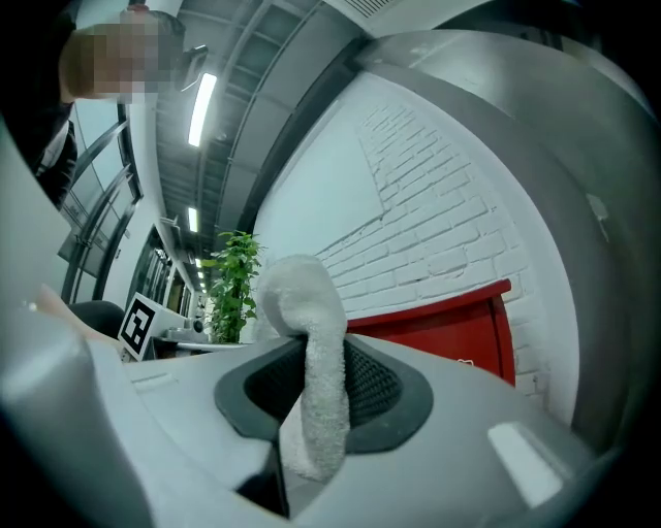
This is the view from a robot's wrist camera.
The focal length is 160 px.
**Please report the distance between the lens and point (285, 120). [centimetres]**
166.0

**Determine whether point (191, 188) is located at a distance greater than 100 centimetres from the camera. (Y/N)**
Y

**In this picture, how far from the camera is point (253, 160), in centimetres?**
213.3

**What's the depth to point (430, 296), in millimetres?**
425

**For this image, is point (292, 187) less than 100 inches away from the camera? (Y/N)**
Y

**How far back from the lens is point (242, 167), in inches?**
87.0

